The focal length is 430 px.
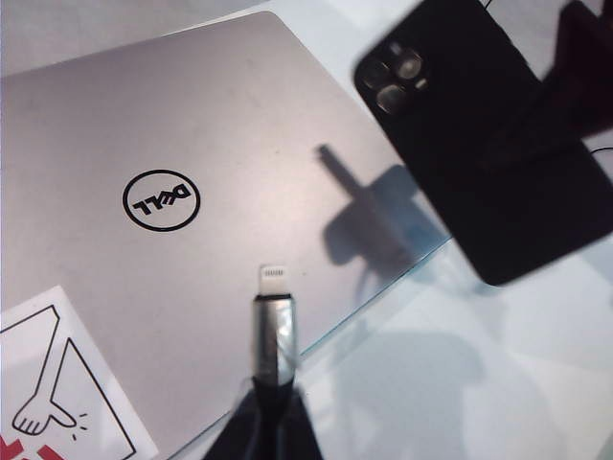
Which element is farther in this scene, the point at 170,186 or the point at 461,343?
the point at 461,343

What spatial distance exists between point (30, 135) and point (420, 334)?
25.2 centimetres

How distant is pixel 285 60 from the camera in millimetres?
326

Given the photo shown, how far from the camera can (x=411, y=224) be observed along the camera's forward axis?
286 mm

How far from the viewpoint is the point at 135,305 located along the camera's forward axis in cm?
21.3

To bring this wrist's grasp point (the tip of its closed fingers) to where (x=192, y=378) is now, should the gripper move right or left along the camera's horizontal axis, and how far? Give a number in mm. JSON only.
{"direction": "left", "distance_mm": 48}

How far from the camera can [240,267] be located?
0.238 meters

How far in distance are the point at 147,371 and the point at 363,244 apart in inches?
5.44

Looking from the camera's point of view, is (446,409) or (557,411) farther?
(557,411)

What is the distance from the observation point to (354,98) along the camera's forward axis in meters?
0.356

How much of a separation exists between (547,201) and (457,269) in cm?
9.6

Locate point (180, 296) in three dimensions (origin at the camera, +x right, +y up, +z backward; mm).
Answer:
(-68, -33, -221)

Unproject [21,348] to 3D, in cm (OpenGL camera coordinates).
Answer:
(-12.8, -5.1, -19.1)

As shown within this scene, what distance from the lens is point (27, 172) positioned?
9.00 inches

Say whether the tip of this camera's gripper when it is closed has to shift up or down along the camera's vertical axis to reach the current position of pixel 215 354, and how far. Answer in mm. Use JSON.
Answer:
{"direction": "down", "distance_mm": 22}

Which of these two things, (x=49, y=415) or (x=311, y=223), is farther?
(x=311, y=223)

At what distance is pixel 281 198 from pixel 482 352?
160mm

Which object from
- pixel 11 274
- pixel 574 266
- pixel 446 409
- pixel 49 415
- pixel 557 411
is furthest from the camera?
pixel 574 266

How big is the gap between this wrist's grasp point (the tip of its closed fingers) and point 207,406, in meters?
0.122

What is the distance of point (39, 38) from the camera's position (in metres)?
1.145

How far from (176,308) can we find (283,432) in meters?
0.151

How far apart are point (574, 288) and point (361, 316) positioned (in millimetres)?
175

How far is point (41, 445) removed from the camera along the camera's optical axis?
17.6 centimetres

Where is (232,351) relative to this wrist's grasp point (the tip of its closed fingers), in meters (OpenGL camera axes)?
(-0.032, -0.022, -0.121)

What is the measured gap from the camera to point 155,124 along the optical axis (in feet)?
0.873

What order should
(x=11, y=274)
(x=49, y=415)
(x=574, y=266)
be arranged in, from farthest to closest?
(x=574, y=266), (x=11, y=274), (x=49, y=415)

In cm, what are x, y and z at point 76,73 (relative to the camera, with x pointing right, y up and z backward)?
(-14.5, 9.6, -26.6)
